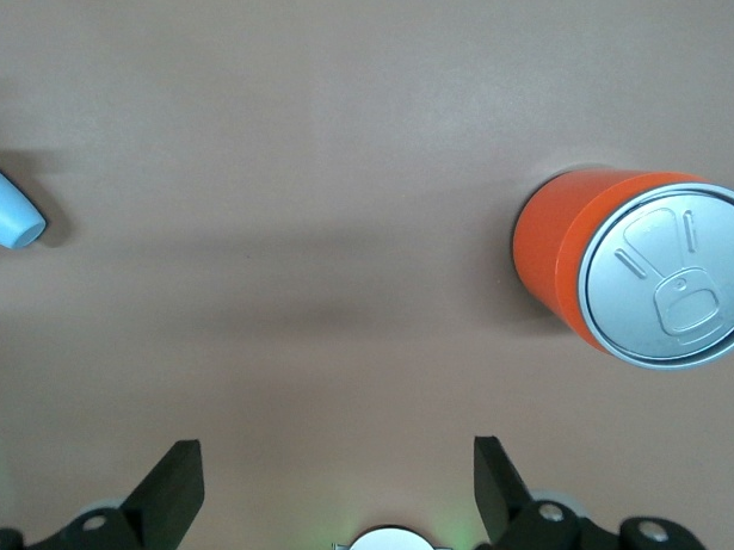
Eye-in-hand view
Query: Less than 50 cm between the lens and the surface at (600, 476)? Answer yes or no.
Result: no
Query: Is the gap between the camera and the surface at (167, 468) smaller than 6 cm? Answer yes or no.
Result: no
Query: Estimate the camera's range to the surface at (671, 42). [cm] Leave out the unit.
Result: 52.5
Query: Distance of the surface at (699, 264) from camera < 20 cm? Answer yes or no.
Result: no
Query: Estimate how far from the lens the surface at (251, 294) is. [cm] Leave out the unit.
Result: 63.6
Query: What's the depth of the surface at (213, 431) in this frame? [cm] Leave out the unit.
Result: 69.4
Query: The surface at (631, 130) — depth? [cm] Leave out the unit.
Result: 55.1
